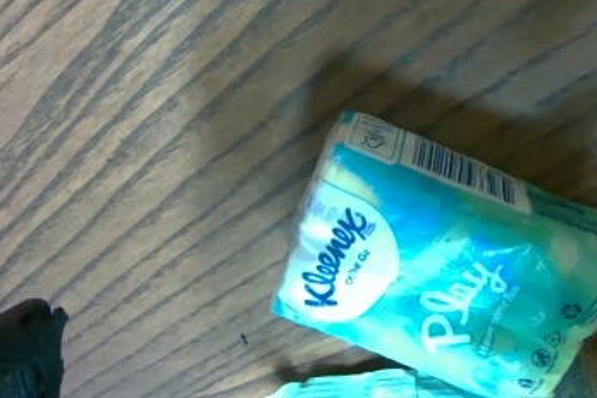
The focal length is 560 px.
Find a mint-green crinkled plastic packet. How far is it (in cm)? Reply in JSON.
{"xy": [455, 269], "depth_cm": 12.7}
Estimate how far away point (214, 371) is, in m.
0.191
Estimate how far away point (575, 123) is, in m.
0.138
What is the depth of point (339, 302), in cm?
13.6
